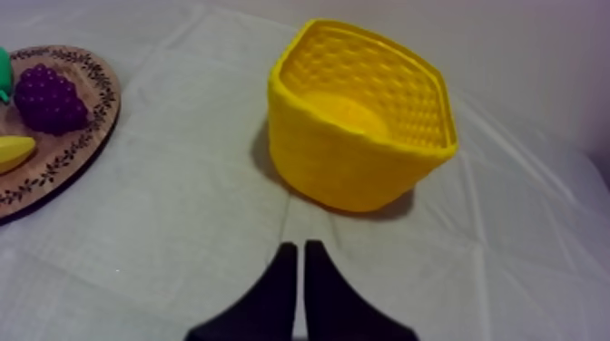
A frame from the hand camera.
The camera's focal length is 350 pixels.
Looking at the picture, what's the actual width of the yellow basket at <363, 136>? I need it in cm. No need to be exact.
16 centimeters
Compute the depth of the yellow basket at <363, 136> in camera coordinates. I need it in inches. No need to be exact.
10 inches
